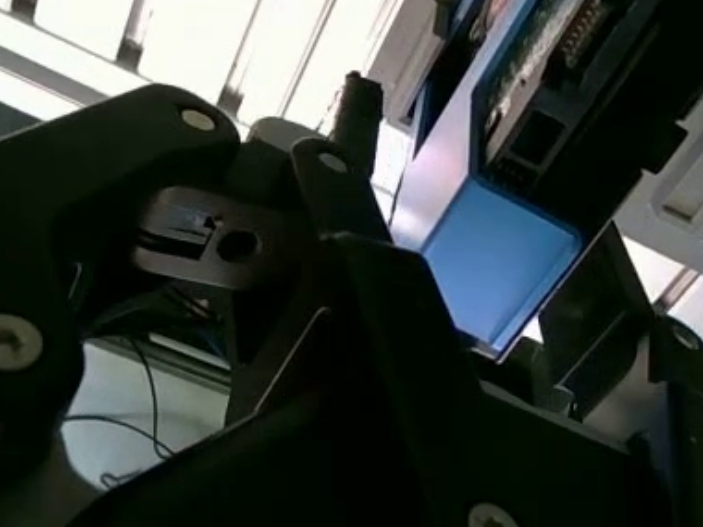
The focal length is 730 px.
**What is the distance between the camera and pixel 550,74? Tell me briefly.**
From the lens, pixel 550,74 is about 0.104 m away.

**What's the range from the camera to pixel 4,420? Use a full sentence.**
The estimated depth of pixel 4,420 from the camera is 0.063 m.

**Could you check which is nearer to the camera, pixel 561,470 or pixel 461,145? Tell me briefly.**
Depth-wise, of pixel 561,470 and pixel 461,145, the nearer is pixel 561,470.

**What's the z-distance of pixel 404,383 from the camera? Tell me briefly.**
The image puts pixel 404,383 at a depth of 0.075 m.

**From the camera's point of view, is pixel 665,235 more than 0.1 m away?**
Yes

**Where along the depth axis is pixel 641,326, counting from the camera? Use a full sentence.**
The estimated depth of pixel 641,326 from the camera is 0.118 m.

